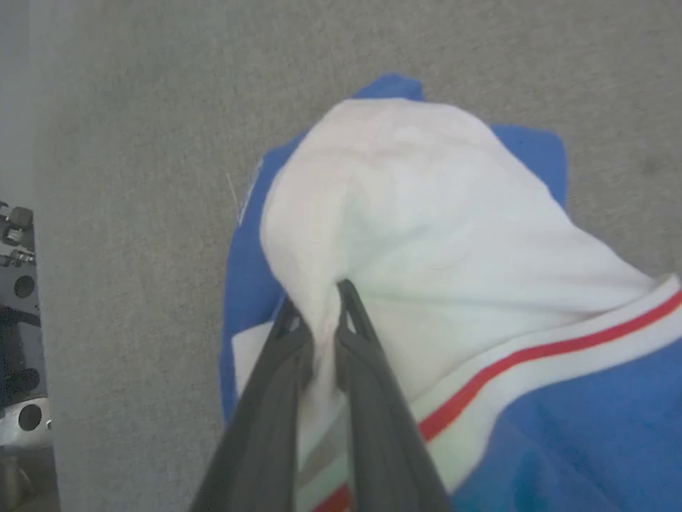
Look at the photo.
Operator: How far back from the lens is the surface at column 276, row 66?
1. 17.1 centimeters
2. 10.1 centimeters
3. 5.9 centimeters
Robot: 1
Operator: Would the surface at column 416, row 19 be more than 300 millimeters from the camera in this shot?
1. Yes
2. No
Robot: 2
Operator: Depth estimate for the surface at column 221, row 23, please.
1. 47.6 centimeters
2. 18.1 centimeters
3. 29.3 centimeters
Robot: 2
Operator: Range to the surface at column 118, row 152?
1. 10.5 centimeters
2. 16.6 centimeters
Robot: 2
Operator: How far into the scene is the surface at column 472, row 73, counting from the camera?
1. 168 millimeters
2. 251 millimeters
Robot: 1
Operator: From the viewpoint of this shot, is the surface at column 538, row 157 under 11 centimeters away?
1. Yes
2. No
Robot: 2
